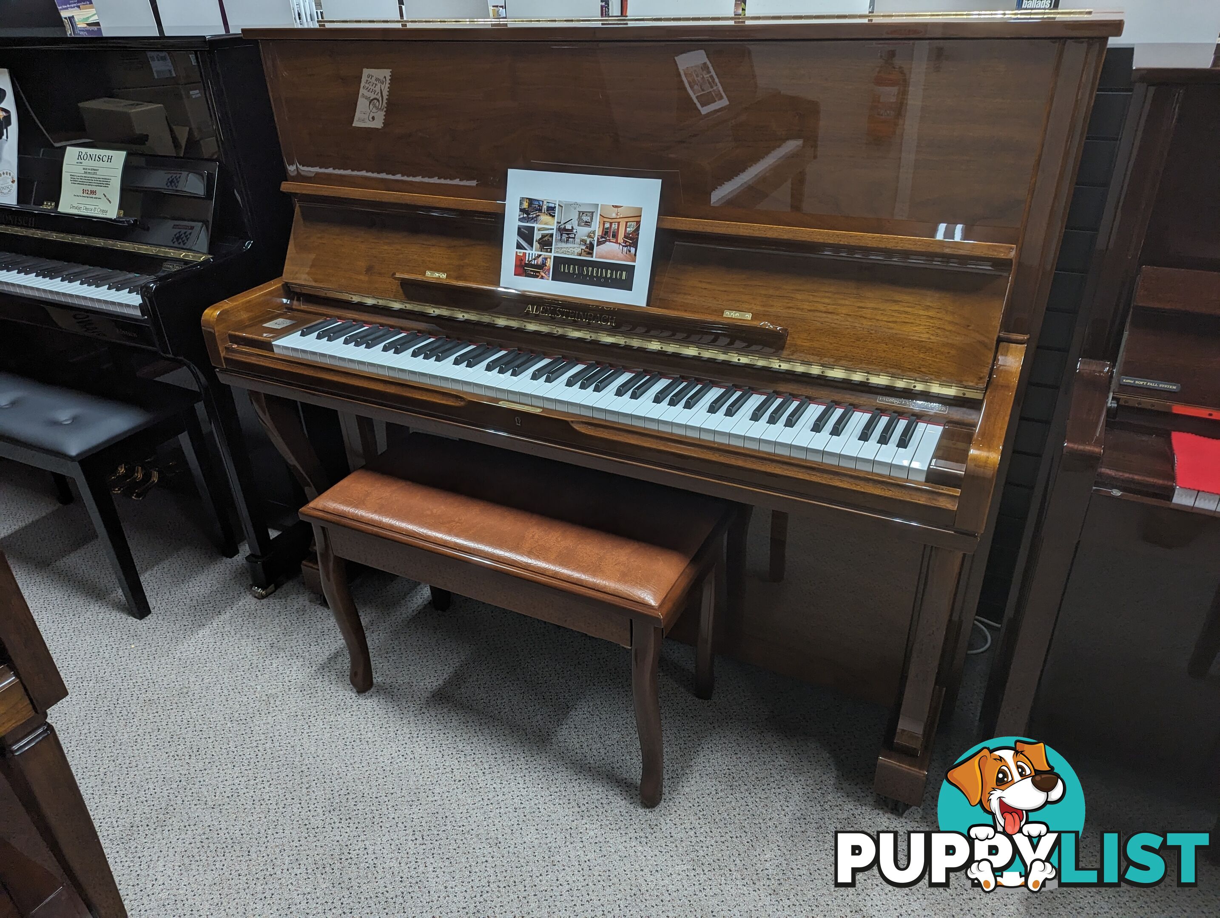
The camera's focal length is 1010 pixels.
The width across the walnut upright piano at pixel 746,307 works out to 1.27 metres.
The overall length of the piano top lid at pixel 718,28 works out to 1.40 metres.
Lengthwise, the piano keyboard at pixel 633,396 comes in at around 1.11 metres.
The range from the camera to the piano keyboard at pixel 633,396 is 1.71 metres.
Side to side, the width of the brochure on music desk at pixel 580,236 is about 0.27 metres.
